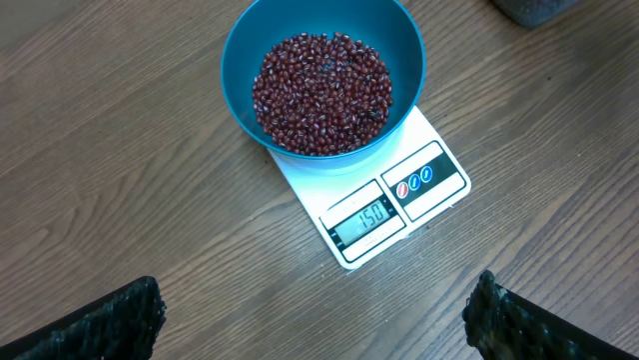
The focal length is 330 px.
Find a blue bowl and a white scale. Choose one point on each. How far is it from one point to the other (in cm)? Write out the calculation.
Blue bowl: pixel (375, 20), depth ≈ 29.8 cm
White scale: pixel (369, 199), depth ≈ 31.9 cm
Gap in the image plane ≈ 16.6 cm
Depth gap = 31.9 - 29.8 = 2.1 cm
Distance = sqrt(gap in the image plane^2 + depth gap^2) = sqrt(16.6^2 + 2.1^2) = 16.7 cm
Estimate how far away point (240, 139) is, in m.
0.364
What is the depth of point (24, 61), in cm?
41.2
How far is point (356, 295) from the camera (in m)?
0.316
